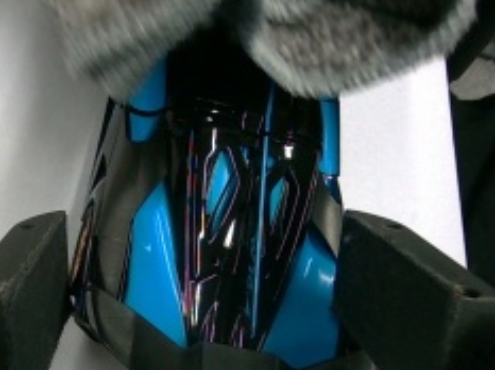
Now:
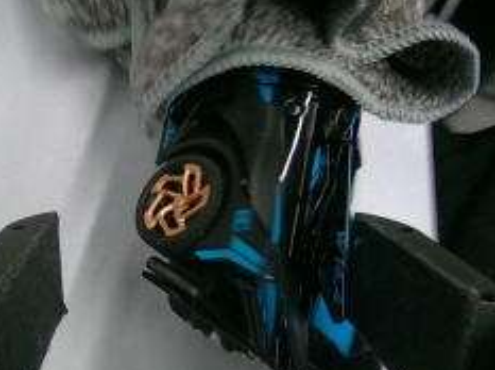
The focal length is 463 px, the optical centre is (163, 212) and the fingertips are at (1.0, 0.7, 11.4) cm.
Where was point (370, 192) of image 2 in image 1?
[378, 172]
